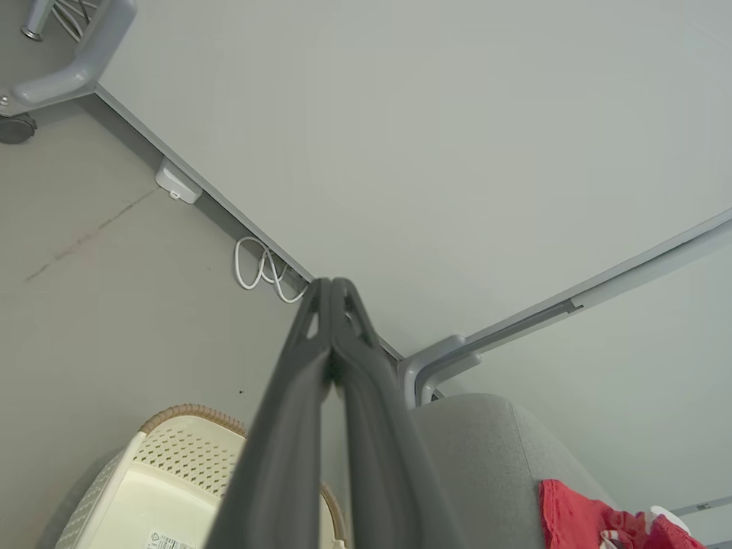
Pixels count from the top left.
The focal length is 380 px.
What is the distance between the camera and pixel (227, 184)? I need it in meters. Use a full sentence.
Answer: Measured from the camera, pixel (227, 184) is 0.731 meters away.
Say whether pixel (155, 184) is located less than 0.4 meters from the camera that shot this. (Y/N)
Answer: N
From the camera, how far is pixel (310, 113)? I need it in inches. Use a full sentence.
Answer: Pixel (310, 113) sits 25.3 inches from the camera.
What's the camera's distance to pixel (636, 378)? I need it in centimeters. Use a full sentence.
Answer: Relative to the camera, pixel (636, 378) sits at a depth of 97.3 centimeters.
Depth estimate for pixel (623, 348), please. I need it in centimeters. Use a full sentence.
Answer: The distance from the camera to pixel (623, 348) is 92.0 centimeters.
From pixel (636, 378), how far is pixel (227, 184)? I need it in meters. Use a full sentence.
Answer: Measured in 3D, the distance from pixel (636, 378) to pixel (227, 184) is 1.088 meters.
